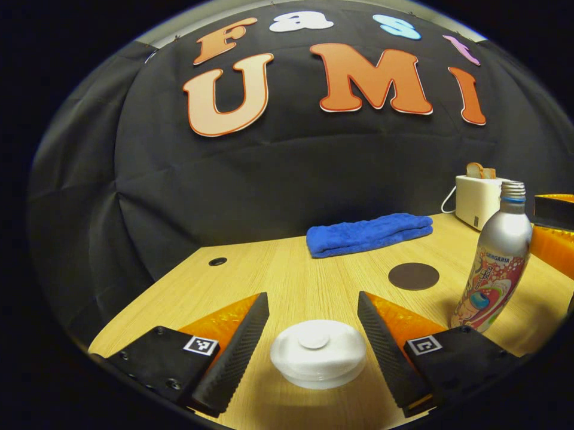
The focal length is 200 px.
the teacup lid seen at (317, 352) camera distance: 10.5 centimetres
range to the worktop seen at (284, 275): 39.1 centimetres
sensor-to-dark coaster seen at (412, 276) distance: 26.5 centimetres
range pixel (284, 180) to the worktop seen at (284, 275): 30.2 centimetres
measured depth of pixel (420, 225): 42.6 centimetres
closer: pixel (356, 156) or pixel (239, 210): pixel (356, 156)
